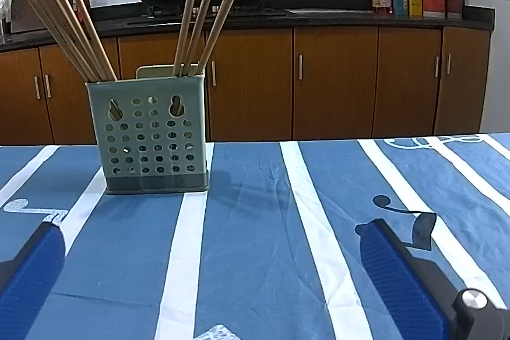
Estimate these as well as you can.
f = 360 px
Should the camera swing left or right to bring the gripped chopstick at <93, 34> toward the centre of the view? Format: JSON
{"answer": "left"}
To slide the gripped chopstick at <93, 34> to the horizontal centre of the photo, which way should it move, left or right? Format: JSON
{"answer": "right"}
